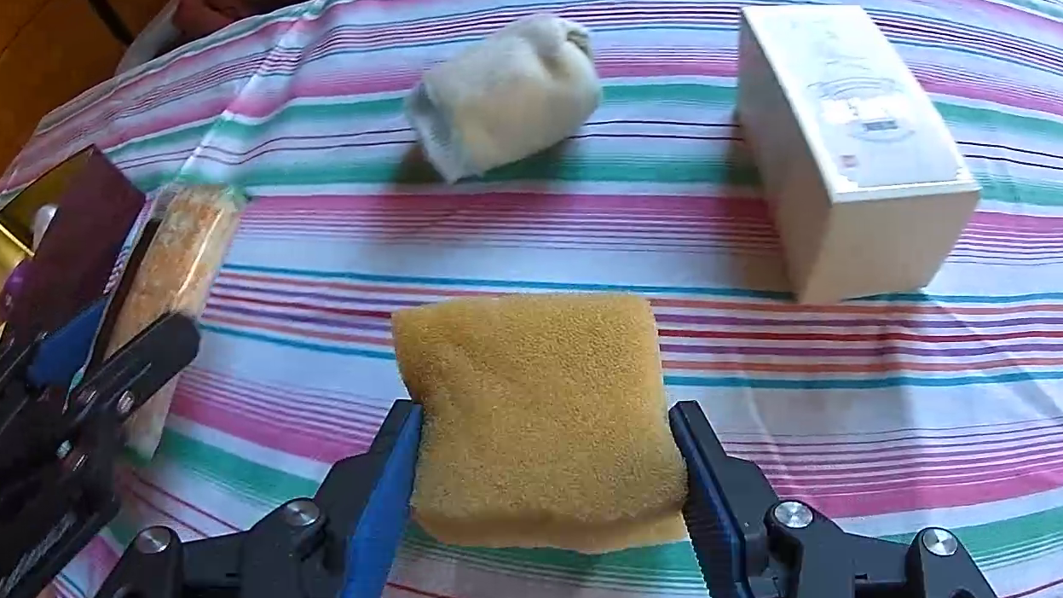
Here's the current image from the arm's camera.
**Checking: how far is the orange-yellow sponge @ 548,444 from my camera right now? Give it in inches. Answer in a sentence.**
Measured from the camera, the orange-yellow sponge @ 548,444 is 4.0in away.

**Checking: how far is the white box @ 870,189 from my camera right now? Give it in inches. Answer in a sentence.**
Measured from the camera, the white box @ 870,189 is 4.4in away.

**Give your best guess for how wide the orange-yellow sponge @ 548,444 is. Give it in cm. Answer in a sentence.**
The orange-yellow sponge @ 548,444 is roughly 5.2cm across.

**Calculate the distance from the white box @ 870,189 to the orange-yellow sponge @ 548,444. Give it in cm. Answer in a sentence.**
Going straight from the white box @ 870,189 to the orange-yellow sponge @ 548,444 covers 9.9cm.

